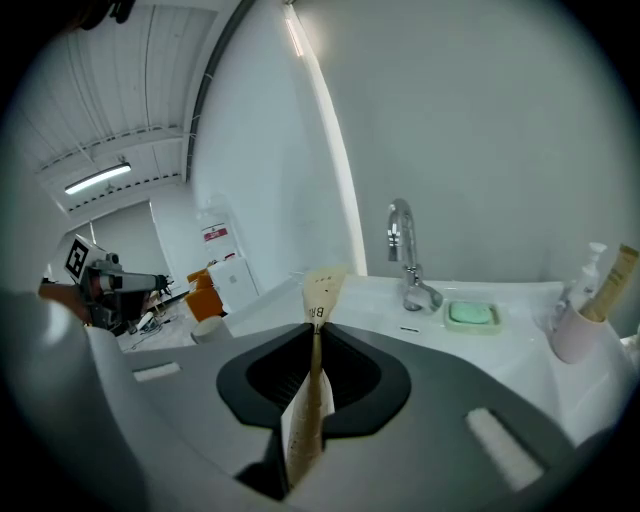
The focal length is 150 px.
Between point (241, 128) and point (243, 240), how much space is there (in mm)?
756

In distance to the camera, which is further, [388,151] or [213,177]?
[213,177]

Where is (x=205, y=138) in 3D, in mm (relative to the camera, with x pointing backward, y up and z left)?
(-1152, 1205, 1257)

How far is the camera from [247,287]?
3.923ft

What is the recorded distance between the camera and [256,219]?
2.661 ft

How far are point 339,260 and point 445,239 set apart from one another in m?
0.356

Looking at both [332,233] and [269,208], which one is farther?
[269,208]

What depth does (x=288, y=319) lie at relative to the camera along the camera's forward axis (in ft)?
1.422

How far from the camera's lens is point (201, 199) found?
6.339 feet

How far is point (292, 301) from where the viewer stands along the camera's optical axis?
52.1 centimetres

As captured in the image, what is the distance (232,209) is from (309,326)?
1223mm

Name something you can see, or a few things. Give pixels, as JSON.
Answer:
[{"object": "pink cup", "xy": [570, 332]}]

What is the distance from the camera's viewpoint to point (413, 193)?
418mm

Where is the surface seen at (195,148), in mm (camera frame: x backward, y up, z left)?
(-1611, 1541, 1917)

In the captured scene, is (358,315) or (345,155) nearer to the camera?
(358,315)

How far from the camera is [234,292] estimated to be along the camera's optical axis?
1.110 meters

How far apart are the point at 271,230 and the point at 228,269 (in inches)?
25.69

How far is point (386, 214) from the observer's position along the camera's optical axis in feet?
1.635
